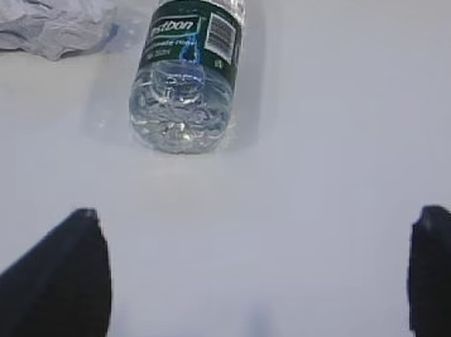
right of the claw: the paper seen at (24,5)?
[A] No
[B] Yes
A
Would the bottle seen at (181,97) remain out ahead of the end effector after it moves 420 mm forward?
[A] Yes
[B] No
B
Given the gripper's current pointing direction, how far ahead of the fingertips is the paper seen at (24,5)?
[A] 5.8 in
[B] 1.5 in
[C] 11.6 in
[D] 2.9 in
C
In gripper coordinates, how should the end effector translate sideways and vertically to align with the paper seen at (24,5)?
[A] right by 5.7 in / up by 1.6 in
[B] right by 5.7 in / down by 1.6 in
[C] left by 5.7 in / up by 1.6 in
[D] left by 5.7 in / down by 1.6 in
D
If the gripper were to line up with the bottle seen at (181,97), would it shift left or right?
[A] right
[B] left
B
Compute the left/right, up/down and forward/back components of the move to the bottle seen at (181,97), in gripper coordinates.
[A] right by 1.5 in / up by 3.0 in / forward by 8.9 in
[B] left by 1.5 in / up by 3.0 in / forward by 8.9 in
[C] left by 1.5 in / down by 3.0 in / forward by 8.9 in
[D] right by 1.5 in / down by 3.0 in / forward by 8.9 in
C
